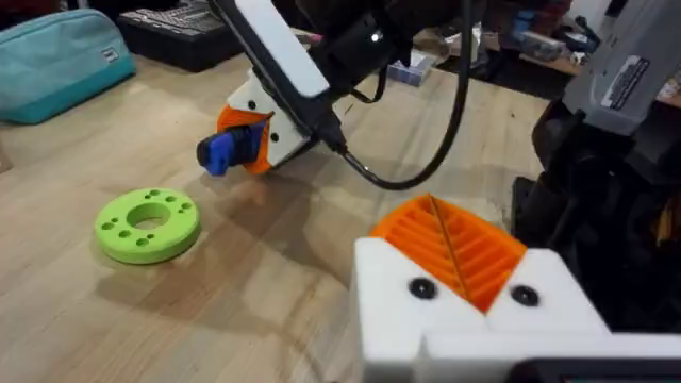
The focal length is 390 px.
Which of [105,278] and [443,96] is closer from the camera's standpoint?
[105,278]

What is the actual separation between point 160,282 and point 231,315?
0.071m

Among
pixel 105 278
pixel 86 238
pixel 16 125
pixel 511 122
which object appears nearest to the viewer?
pixel 105 278

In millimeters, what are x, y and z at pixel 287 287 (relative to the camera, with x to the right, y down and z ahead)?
(-45, 83, 349)

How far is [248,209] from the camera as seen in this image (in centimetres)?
42.3

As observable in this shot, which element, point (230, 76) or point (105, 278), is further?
point (230, 76)

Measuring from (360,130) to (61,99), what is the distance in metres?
0.411

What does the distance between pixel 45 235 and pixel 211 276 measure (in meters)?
0.158

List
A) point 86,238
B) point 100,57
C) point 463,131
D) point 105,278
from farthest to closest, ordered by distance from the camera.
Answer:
point 463,131
point 100,57
point 86,238
point 105,278

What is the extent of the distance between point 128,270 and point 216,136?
16.0 cm

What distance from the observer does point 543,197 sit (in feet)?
1.392

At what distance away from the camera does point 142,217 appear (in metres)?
0.380

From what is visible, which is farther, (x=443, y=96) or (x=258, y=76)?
(x=443, y=96)

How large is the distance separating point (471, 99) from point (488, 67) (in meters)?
0.946

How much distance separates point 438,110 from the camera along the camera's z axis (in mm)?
713

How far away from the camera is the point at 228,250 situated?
1.223ft

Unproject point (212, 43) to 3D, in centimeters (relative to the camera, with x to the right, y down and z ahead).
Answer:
(-22.1, -26.9, 68.5)

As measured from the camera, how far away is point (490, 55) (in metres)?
1.616

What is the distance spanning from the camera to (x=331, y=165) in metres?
0.516

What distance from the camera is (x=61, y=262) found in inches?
13.12

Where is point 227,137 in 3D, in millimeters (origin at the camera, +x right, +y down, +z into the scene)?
(-120, -63, 422)

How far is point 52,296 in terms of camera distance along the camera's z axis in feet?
1.007

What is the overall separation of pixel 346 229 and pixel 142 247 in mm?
199
